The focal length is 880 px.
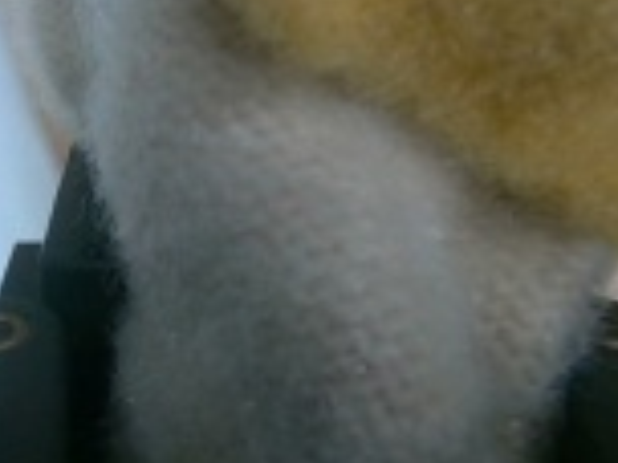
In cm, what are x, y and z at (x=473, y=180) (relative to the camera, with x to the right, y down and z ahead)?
(1.3, -0.4, 7.3)

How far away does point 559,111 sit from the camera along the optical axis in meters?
0.07

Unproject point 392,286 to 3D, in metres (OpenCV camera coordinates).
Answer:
(0.006, 0.004, 0.068)

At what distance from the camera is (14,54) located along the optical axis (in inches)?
9.91

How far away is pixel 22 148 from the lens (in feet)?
0.82

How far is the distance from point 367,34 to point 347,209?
0.01 m

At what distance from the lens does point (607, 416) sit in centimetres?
7.4

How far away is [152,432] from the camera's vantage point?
7.5cm

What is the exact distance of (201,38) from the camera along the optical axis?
0.07 m

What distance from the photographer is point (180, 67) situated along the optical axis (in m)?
0.07

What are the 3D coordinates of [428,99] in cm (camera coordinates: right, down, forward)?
(0.9, -1.0, 7.0)

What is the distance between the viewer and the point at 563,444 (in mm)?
76

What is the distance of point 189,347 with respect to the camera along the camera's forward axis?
7.3 cm

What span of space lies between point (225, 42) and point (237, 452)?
33mm
